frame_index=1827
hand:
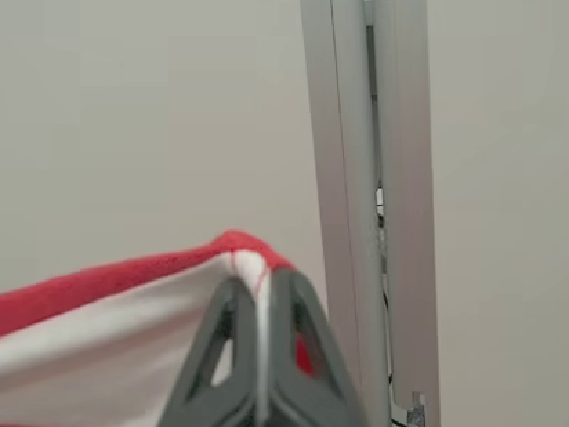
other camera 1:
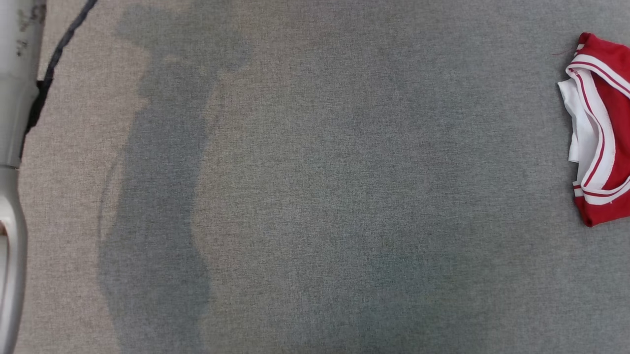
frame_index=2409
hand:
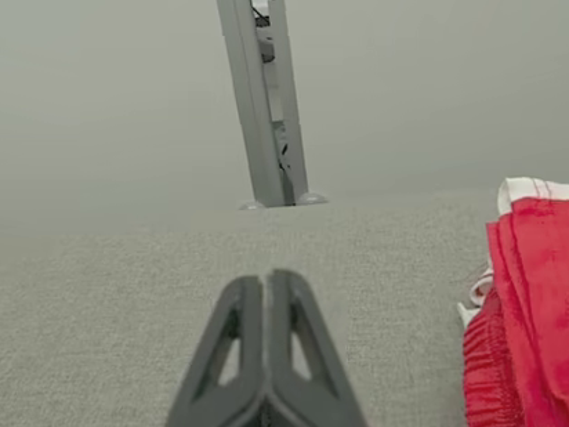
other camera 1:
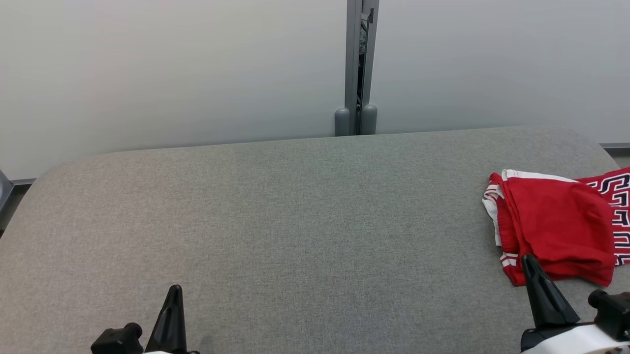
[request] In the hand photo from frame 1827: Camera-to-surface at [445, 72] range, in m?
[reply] 0.406 m or so.
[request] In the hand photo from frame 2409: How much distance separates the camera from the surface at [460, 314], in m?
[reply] I'd say 0.348 m.
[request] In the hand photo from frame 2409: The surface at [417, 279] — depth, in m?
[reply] About 0.385 m.
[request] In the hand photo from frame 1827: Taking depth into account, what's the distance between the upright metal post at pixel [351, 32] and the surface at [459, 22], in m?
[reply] Straight line: 0.064 m.
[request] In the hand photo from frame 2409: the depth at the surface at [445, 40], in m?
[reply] Somewhere near 0.718 m.
